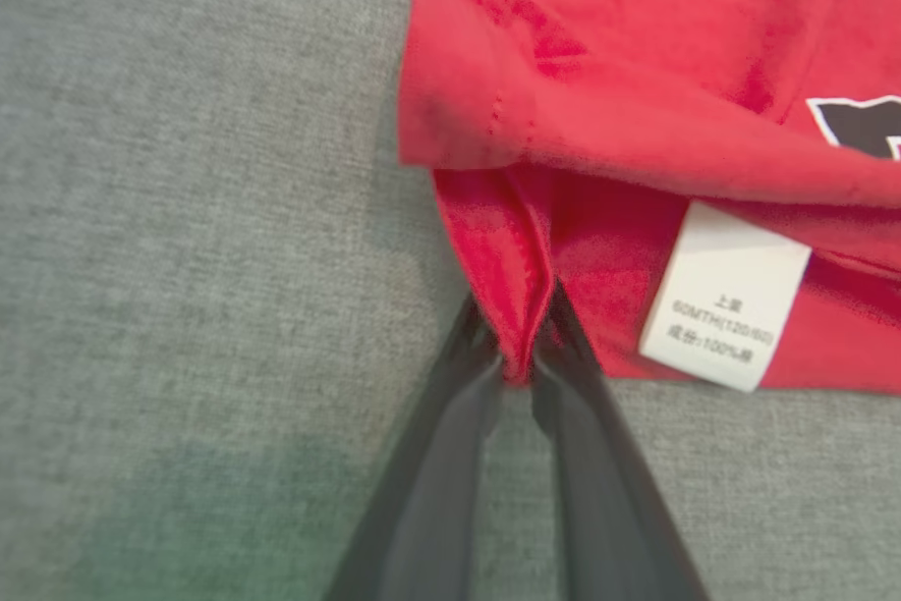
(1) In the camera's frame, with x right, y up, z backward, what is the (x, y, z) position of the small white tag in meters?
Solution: (0.046, -0.003, -0.097)
